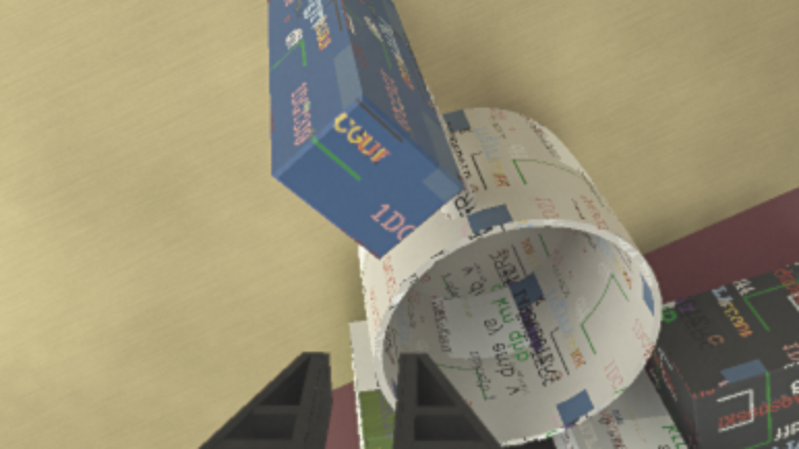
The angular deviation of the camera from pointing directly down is 35 deg.
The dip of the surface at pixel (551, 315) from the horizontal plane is 88 deg.
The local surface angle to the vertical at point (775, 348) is 0 deg.
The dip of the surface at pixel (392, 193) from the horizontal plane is 0 deg.
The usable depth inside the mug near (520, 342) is 3 in.
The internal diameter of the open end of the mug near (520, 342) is 3 in.
